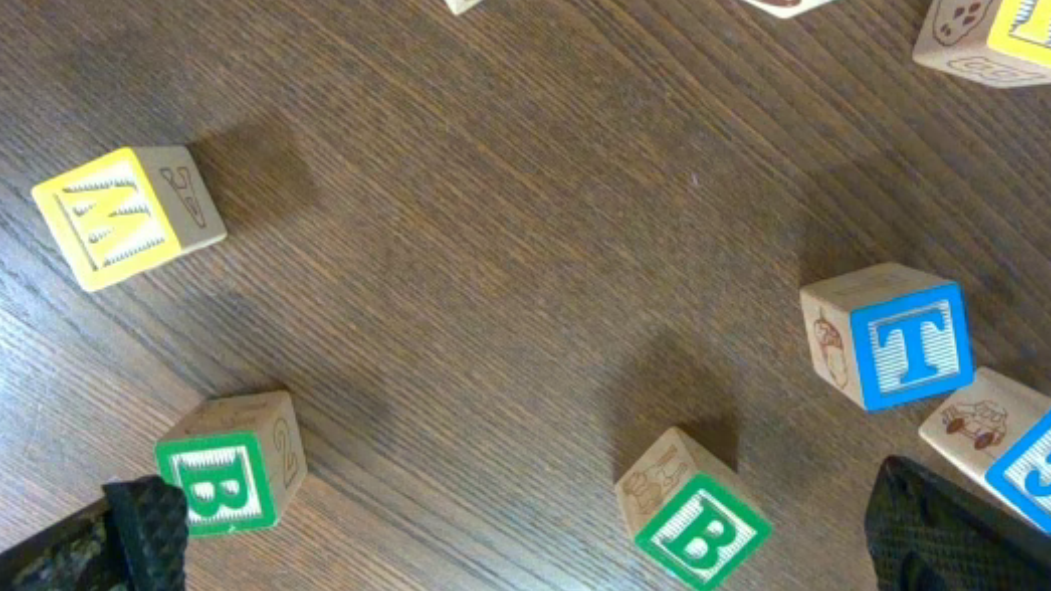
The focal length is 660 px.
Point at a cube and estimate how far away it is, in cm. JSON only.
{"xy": [129, 210], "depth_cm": 16.8}
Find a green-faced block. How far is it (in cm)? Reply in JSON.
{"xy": [700, 529], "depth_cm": 18.6}
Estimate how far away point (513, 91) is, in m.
0.192
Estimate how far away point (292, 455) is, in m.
0.203
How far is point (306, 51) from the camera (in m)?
0.189
